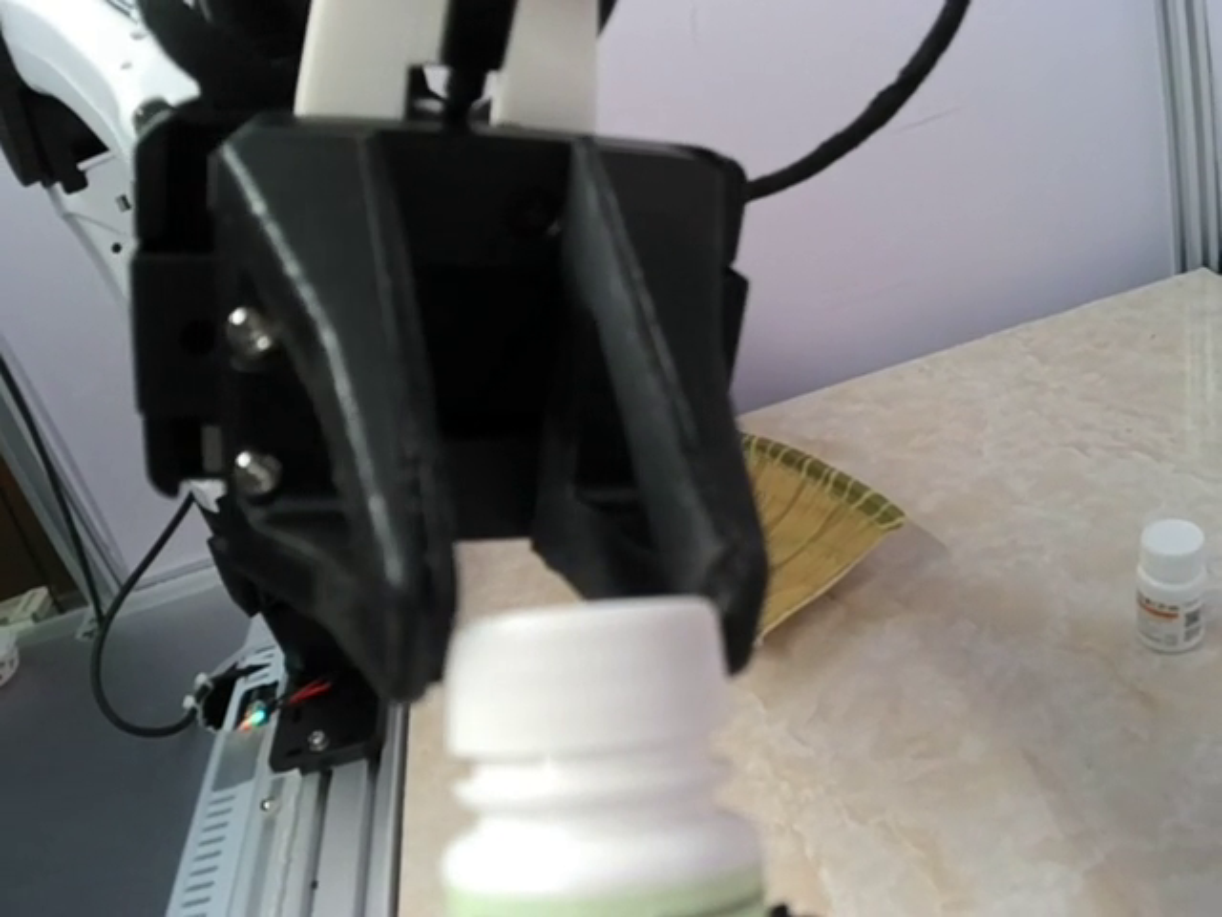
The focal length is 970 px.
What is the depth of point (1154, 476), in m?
0.542
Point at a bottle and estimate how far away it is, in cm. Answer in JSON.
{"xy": [1173, 577], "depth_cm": 40.3}
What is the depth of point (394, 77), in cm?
14.2
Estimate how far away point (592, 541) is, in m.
0.123
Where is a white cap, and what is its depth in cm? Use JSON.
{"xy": [596, 677], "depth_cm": 7.8}
